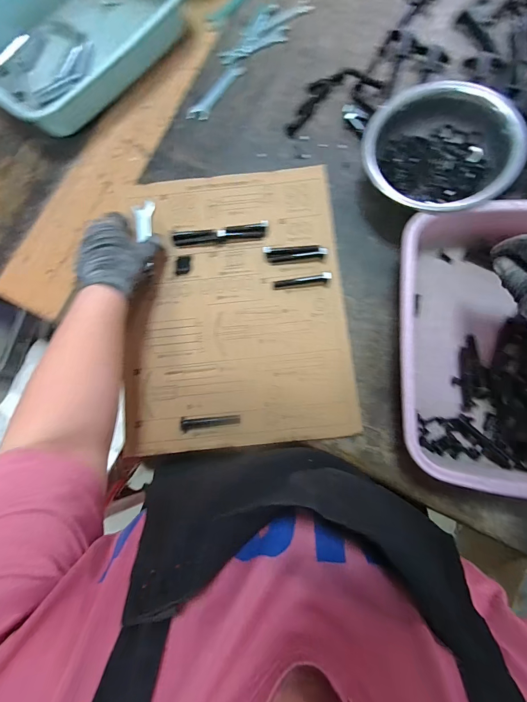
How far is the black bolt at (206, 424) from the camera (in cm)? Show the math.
Opposite edges: (179, 425), (240, 421)
Actual size parallel to the image plane ≈ 7.7 cm
Size in the image = √((240 − 179)² + (425 − 421)²) = 61 px
Focal length ≈ 310 px
Depth = focal length × actual size ÷ size in the image = 310 × 7.7 ÷ 61 = 39.1 cm
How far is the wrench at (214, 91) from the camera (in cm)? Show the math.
Opposite edges: (242, 65), (192, 119)
Actual size parallel to the image plane ≈ 11.2 cm
Size in the image = √((242 − 192)² + (119 − 65)²) = 74 px
Depth = focal length × actual size ÷ size in the image = 310 × 11.2 ÷ 74 = 46.9 cm
